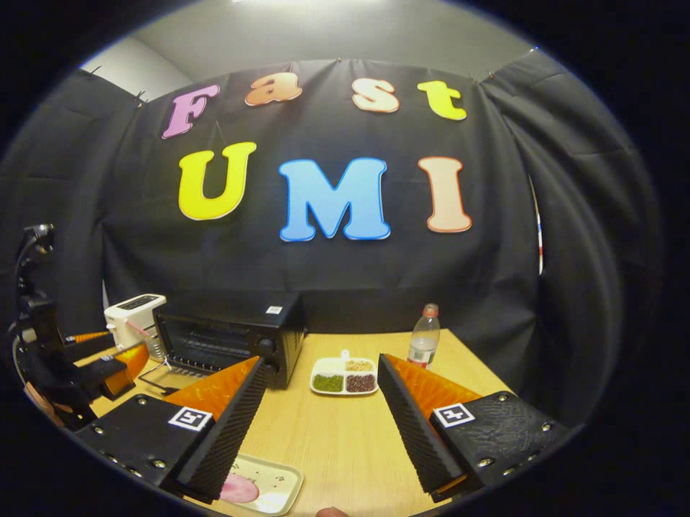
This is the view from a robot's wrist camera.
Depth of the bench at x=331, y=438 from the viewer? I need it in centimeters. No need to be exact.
29
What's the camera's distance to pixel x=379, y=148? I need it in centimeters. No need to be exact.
70
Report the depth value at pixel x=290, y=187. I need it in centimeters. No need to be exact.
68
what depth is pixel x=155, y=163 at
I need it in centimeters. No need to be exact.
63
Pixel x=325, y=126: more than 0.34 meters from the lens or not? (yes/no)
Yes
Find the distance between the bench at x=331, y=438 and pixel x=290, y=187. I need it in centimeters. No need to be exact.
74
